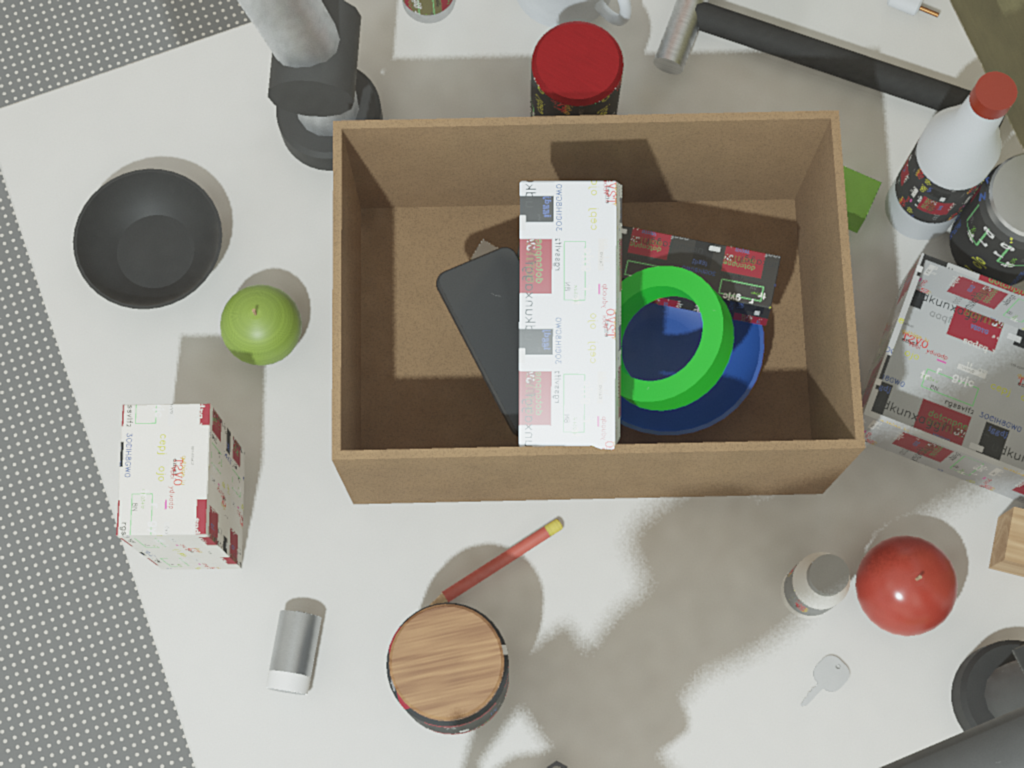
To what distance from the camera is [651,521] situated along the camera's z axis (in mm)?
1351

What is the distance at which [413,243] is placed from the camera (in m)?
1.409

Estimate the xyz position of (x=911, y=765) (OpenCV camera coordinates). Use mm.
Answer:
(157, 150, 660)

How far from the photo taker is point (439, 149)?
129.8 centimetres

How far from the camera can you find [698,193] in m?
1.401

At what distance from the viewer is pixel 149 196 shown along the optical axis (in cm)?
140.8

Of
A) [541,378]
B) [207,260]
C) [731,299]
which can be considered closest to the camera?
[541,378]

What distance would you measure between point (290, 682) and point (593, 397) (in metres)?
0.331

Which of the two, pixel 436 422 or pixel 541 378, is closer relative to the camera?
pixel 541 378

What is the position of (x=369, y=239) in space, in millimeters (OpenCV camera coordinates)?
(-120, -122, 1410)

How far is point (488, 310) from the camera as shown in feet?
4.243

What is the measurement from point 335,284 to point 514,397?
16.3cm

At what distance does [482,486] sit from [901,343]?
37.4 centimetres

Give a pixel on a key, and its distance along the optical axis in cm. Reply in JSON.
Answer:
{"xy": [827, 677], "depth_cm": 131.6}

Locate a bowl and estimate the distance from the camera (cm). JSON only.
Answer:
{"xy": [147, 239], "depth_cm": 140.9}

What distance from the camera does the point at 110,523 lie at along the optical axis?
2.226 meters

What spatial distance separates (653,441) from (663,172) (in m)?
0.218

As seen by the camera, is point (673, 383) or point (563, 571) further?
point (563, 571)

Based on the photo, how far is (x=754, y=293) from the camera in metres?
1.300
